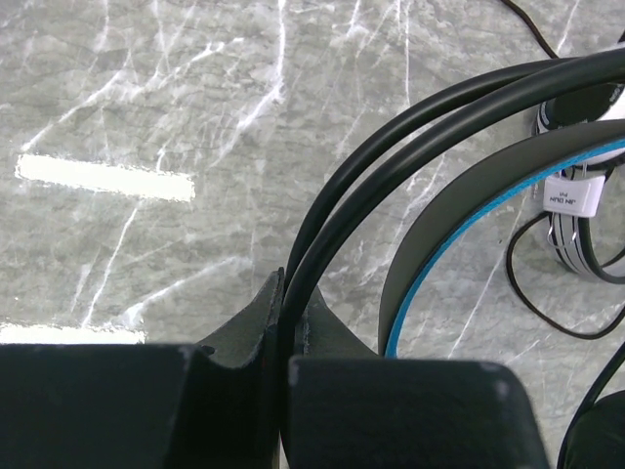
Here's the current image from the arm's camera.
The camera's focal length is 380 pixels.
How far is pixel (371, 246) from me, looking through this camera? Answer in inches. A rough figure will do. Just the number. 13
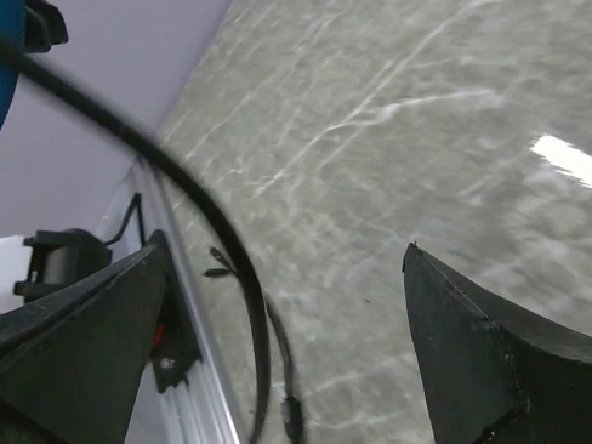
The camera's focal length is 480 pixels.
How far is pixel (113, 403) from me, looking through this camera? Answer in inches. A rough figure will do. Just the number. 4
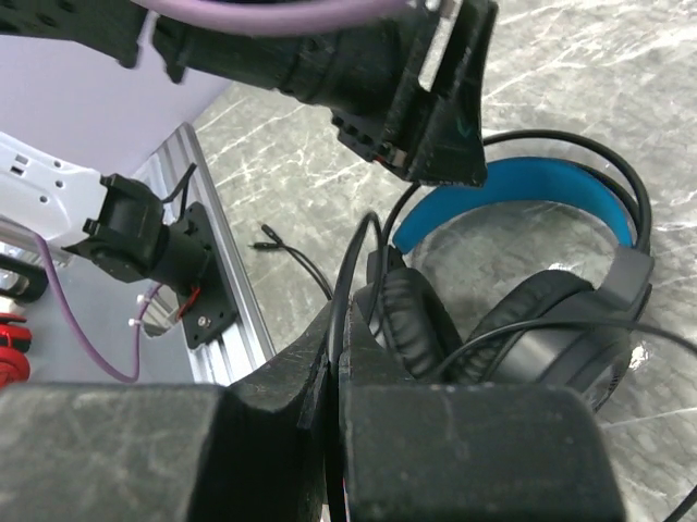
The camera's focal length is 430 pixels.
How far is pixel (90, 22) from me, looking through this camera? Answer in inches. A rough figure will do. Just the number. 7
